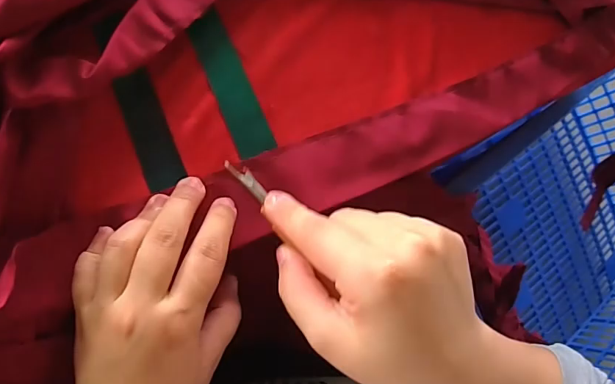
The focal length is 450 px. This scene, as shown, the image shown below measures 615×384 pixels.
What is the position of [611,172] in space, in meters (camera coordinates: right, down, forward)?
(1.016, -0.078, 1.253)

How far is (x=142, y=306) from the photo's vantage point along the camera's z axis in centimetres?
19.0

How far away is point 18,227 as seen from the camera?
194 mm

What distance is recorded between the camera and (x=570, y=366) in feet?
0.87

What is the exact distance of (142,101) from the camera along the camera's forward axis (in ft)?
0.79

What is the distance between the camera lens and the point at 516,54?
12.47 inches

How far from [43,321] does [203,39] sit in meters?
0.19

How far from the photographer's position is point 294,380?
11.95 inches

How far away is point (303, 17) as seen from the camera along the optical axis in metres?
0.28

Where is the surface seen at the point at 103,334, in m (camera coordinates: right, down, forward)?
(-0.094, 0.066, 0.188)

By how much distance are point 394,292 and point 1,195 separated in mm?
184

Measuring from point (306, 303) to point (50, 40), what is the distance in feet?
0.64

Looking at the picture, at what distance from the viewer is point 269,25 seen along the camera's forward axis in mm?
268

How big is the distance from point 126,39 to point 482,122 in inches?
9.07

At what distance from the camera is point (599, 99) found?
1.16m

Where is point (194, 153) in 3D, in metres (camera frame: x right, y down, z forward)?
(-0.062, -0.022, 0.244)

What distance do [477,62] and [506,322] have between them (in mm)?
865
